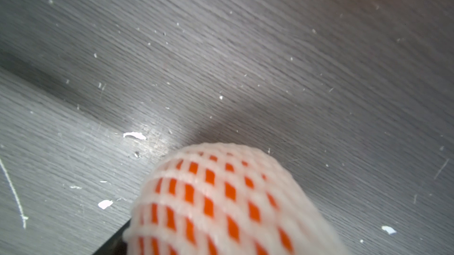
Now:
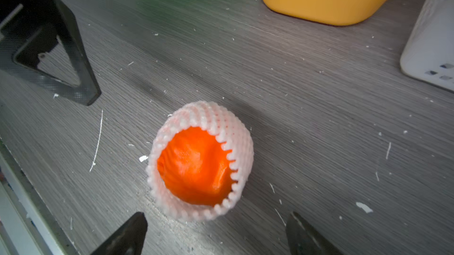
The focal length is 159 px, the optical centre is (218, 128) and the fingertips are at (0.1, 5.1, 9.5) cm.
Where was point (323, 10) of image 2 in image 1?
out of view
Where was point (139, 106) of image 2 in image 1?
[59, 119]
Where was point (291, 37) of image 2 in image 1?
out of view
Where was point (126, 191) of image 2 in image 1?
[97, 245]
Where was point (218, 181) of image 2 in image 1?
out of view
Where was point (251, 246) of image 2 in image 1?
out of view
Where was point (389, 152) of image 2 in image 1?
[440, 171]
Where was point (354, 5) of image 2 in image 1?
out of view
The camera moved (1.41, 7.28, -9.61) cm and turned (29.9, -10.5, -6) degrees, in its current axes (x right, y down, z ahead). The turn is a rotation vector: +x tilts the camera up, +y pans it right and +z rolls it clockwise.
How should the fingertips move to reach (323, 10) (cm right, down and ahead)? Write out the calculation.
In image 1: out of view, so can't triangulate
Estimated depth ≈ 18.2 cm
Right of the camera ≈ 12.1 cm
Down from the camera ≈ -12.6 cm
Offset = (right, down, depth) − fingertips = (12.1, -12.6, 18.2) − (0.1, 5.1, 9.5) = (12.0, -17.7, 8.7) cm
Between the fingers? no
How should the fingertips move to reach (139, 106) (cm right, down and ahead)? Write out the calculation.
In image 1: (59, 119)
Lens distortion: small
With the camera's turn undone = (59, 119) rotated by (-29.9, 10.5, 6) degrees = (97, 187)
Parallax in y = 187 − 106 = 81 px
Pixels from centre = 187 − 128 = 59 px
Depth = (focal length × move down − pixels from centre × move ahead) ÷ parallax = (159 × 7.28 − 59 × (-9.61)) ÷ 81 = (1157.52 − (-566.99)) ÷ 81 = 1724.51 ÷ 81 = 21.3 cm
Right of the camera ≈ -10.5 cm
Down from the camera ≈ -2.7 cm
Offset = (right, down, depth) − fingertips = (-10.5, -2.7, 21.3) − (0.1, 5.1, 9.5) = (-10.6, -7.8, 11.8) cm
Between the fingers? no
